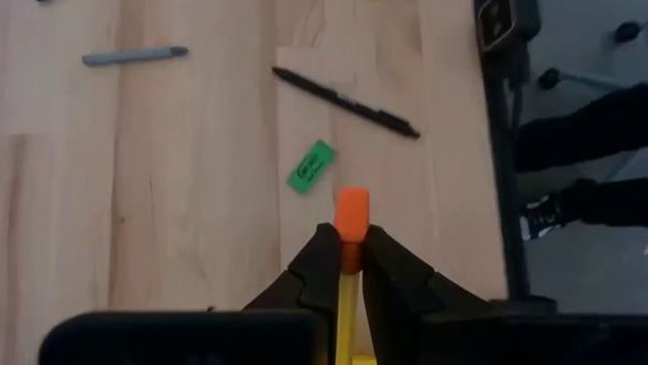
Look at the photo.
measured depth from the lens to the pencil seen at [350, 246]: 10 centimetres.
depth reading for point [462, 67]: 34 centimetres.
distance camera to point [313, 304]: 6 centimetres.
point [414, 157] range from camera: 32 centimetres.
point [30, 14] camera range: 31 centimetres.
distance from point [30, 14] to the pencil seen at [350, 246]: 38 centimetres.
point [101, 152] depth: 30 centimetres.
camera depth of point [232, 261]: 29 centimetres.
